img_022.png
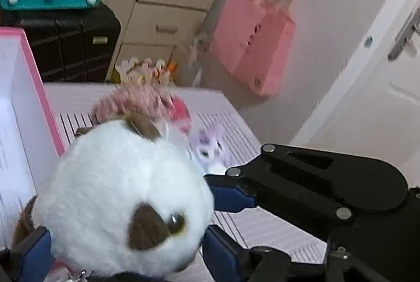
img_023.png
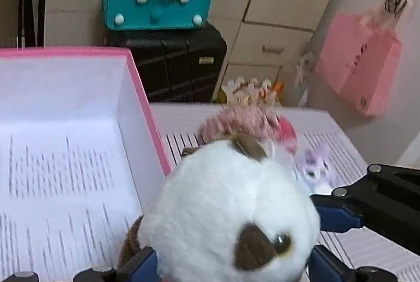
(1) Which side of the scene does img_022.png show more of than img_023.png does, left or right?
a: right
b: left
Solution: a
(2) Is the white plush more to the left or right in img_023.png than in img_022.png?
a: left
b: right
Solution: b
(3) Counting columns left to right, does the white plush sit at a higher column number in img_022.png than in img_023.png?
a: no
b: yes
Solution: a
